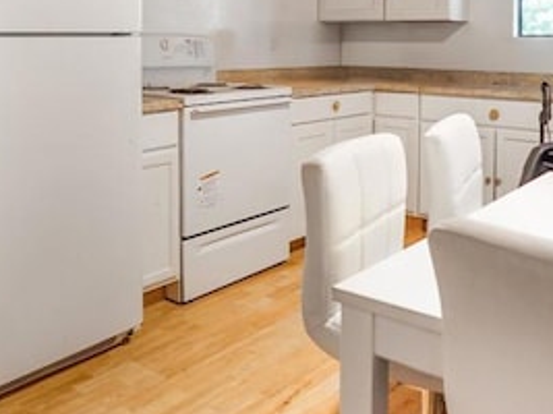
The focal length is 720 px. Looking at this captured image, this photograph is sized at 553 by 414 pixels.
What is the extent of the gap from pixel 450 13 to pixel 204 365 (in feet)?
9.12

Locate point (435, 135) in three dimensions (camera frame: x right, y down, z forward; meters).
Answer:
(0.42, -0.19, 1.93)

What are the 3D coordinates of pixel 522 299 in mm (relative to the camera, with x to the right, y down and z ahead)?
(274, 99, 841)

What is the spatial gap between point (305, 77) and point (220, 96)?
1.67 meters

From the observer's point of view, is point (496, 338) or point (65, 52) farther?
point (65, 52)

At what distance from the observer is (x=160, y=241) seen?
119 inches

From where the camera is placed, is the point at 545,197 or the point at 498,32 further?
the point at 498,32

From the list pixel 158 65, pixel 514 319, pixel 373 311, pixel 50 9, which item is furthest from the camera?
pixel 158 65

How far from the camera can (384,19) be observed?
4530 mm

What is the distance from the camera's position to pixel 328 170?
1.53m

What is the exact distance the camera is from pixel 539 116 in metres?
3.70

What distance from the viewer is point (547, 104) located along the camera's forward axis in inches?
139

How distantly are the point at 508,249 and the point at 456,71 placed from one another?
3.99 m

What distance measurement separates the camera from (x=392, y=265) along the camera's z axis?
133cm

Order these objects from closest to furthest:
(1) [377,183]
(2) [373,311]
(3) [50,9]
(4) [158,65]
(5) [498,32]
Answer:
1. (2) [373,311]
2. (1) [377,183]
3. (3) [50,9]
4. (4) [158,65]
5. (5) [498,32]

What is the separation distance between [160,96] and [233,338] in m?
1.09

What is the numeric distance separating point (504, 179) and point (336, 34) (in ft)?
5.60

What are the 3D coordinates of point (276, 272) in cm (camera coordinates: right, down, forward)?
(0, 31, 361)

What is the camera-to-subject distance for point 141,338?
2.82 metres

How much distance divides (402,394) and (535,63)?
2.64 m

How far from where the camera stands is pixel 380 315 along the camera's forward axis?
119 centimetres

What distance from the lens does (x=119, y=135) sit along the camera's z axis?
2565 mm

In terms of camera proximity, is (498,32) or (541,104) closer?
(541,104)
